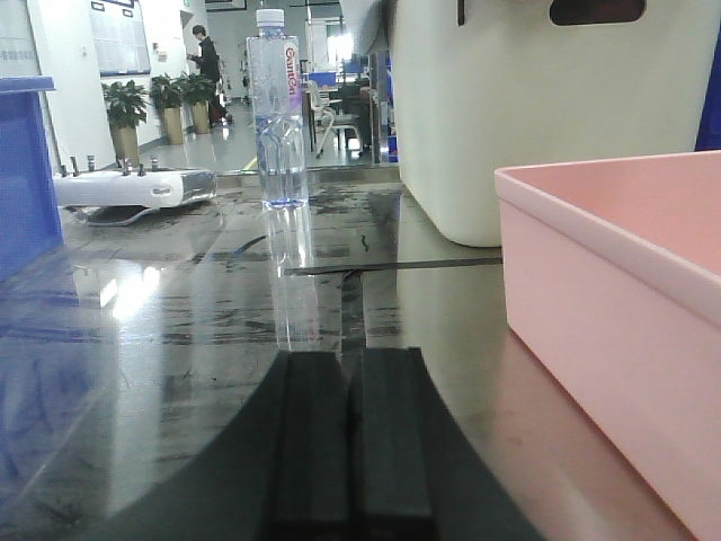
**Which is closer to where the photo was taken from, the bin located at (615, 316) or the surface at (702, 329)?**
surface at (702, 329)

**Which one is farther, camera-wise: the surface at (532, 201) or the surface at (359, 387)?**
surface at (532, 201)

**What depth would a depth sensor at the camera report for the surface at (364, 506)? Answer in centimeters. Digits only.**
7.0

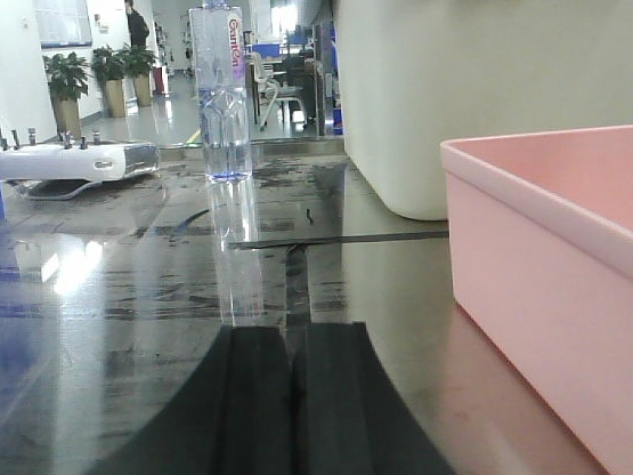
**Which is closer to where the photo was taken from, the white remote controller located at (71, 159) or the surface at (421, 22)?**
surface at (421, 22)

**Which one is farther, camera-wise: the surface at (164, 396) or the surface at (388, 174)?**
surface at (388, 174)

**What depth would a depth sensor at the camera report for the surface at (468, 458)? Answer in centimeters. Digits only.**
23.4

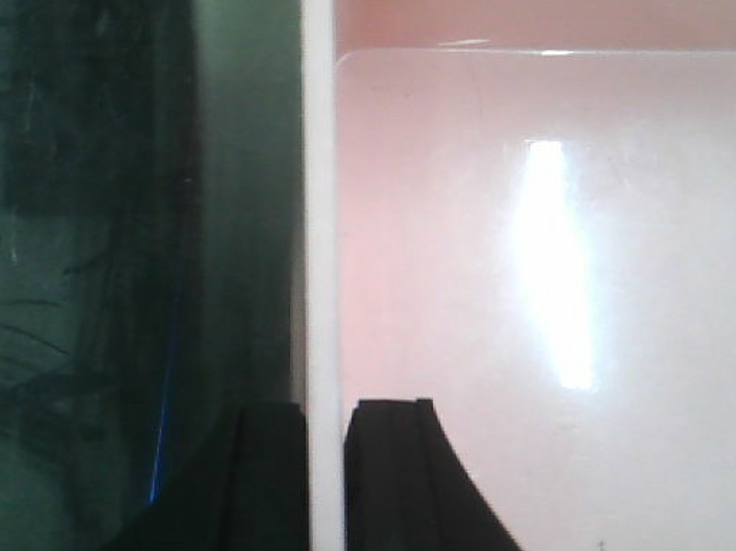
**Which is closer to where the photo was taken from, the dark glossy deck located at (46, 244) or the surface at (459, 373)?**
surface at (459, 373)

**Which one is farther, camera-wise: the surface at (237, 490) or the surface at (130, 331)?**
surface at (130, 331)

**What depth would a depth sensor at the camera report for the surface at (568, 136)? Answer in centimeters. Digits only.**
21.4

